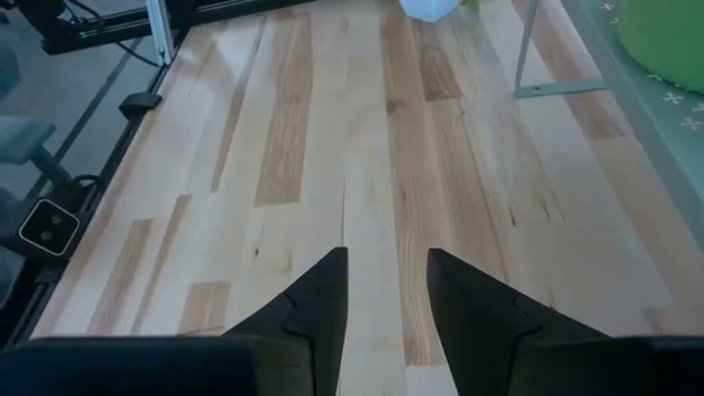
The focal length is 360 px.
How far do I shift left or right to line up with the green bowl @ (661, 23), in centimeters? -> 11.5 centimeters right
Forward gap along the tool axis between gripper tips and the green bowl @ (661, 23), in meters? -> 0.066 meters
